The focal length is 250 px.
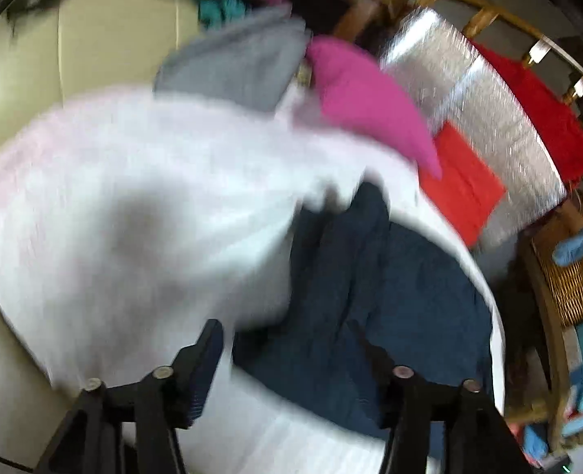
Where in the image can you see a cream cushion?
(117, 33)

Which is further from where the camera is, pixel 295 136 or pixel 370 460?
pixel 295 136

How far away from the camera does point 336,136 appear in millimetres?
545

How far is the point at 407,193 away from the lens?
60.8 centimetres

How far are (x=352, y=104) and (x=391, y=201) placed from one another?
0.794 ft

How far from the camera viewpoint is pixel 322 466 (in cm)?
17.0

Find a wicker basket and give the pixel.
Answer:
[566, 286]

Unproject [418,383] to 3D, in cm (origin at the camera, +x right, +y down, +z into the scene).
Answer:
(4.2, 4.6, 6.3)

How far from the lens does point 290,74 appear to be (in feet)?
1.589

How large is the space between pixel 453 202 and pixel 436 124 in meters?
0.337

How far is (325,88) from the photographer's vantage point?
0.435 meters

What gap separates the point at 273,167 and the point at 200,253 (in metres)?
0.190

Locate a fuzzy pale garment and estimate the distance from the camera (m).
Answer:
(117, 208), 0.212 m

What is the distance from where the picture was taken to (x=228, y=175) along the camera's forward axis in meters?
0.313

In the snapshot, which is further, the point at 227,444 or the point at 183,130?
the point at 183,130

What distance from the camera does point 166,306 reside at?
190 mm

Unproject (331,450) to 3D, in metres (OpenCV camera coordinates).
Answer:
(0.044, 0.213, 0.182)

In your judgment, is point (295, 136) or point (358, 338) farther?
point (295, 136)

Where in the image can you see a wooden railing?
(484, 16)

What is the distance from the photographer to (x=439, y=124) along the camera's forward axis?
802 millimetres

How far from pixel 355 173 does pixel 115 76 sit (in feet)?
1.681
